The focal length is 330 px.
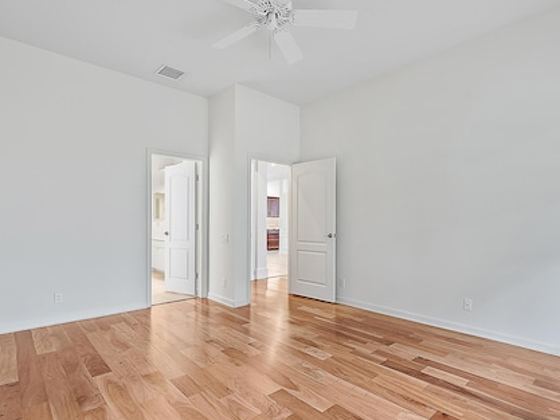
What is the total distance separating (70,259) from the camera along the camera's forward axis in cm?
391

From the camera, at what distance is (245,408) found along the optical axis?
204 cm

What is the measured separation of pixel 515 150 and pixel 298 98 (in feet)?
10.0

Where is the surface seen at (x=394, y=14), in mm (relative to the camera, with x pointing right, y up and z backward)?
(1047, 1767, -3104)

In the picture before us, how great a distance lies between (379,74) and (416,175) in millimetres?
1439

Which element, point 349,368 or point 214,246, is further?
point 214,246

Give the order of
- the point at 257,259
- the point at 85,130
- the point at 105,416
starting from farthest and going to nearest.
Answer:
the point at 257,259
the point at 85,130
the point at 105,416

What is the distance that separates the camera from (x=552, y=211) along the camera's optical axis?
9.59 ft

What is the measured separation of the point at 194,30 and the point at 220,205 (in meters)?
2.24

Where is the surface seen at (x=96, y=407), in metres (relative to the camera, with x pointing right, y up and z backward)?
(-1.17, -1.26, -2.08)

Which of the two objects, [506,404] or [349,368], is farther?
[349,368]

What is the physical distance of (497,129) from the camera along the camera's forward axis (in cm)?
332

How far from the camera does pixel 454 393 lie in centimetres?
220

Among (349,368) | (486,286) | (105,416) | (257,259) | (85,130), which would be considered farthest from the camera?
(257,259)

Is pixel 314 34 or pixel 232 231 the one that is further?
pixel 232 231

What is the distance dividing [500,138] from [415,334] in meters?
2.17

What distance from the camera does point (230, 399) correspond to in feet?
7.07

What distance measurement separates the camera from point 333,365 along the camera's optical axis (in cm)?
265

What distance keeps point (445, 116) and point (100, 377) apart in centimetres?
415

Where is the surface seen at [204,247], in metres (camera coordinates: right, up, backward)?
(-1.12, -0.59, -5.04)

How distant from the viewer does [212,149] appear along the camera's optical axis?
5.08m

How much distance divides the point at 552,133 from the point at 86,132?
489cm

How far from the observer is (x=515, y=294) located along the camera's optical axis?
3115 millimetres
